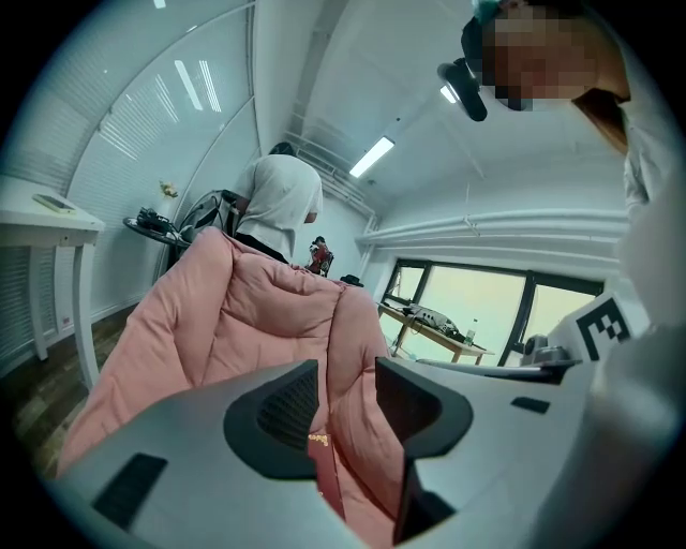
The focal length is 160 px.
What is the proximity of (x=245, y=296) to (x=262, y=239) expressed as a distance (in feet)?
1.766

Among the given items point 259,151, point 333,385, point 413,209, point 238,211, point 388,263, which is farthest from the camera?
point 388,263

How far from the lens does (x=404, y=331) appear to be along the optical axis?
8.735ft

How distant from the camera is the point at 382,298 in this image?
11.525 ft

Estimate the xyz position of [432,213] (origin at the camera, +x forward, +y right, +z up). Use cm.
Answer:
(245.9, 147.8, 107.9)

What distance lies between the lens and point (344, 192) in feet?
11.328

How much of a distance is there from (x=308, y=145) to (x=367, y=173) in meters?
1.365

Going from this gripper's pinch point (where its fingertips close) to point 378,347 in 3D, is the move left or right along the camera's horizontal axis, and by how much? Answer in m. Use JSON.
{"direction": "right", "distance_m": 0.092}

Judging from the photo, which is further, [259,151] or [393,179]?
[393,179]

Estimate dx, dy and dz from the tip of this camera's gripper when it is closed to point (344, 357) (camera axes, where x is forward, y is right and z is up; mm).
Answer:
(351, -10, -189)

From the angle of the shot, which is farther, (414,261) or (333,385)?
(414,261)

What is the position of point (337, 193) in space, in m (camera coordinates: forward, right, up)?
(3.539, -0.189, 1.961)

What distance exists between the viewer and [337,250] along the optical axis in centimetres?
388.6

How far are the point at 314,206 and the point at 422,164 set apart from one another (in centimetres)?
251.3

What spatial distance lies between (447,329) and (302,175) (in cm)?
165.1

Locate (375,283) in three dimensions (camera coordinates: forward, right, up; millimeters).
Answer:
(3531, 671, -137)

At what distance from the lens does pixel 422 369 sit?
3.21 inches

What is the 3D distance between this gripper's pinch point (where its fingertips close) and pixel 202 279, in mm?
394

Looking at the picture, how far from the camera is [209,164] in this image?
119.4 centimetres

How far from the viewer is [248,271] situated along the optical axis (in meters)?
0.416

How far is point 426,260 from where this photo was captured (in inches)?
112.67

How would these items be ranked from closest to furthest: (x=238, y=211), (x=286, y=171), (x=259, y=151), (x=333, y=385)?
1. (x=333, y=385)
2. (x=286, y=171)
3. (x=238, y=211)
4. (x=259, y=151)

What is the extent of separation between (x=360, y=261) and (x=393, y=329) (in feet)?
6.326

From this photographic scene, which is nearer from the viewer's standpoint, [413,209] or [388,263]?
[413,209]

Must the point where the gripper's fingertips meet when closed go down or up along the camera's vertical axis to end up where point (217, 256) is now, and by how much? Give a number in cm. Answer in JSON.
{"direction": "up", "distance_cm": 10.7}

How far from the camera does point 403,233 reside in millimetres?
2620

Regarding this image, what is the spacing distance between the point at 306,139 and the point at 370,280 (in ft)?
10.593
